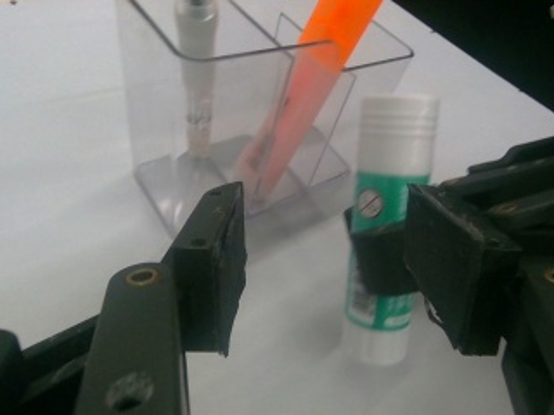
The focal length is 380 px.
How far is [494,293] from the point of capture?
0.07 meters

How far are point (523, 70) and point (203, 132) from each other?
0.46m

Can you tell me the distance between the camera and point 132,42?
140 mm

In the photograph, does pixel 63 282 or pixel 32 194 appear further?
pixel 32 194

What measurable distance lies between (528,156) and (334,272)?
103mm

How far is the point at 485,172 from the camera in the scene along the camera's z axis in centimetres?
15.4

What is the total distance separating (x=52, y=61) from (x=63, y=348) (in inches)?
10.17

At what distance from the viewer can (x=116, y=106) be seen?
0.796 ft

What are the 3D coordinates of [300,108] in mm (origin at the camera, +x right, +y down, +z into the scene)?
(10, -42, 160)

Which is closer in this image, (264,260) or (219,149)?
(219,149)

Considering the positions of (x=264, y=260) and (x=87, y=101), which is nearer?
(x=264, y=260)

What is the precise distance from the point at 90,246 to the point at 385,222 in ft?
0.44

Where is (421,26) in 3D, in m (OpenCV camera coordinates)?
(0.171, -0.213, 0.436)

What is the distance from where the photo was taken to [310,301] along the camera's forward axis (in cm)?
18.4

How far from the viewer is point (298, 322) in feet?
0.58

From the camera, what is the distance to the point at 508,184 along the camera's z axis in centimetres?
14.0

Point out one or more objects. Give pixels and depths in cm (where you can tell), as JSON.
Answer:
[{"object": "silver pen", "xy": [196, 59], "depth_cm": 11.3}, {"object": "clear divided holder", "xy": [172, 156]}, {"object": "leaning orange marker", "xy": [314, 85], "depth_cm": 15.4}, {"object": "glue stick", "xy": [392, 173], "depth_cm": 12.3}]

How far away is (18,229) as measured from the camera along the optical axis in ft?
0.58
